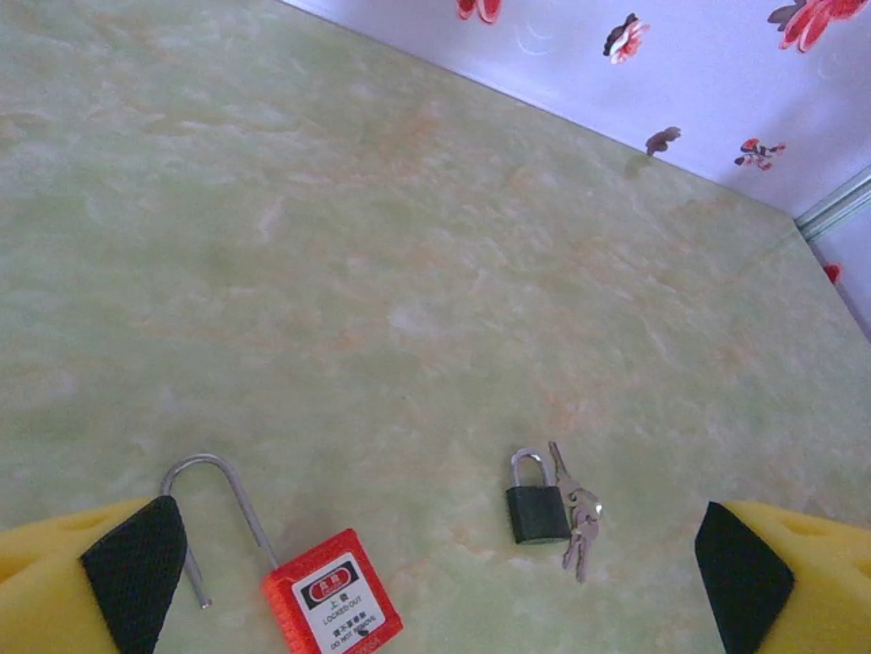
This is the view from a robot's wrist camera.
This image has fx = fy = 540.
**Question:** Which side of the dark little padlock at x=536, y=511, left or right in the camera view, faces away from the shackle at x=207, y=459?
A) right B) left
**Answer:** A)

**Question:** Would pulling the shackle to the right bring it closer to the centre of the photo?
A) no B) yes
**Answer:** B)

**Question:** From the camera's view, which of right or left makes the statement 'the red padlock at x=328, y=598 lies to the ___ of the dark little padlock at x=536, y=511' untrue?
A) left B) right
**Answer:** B)

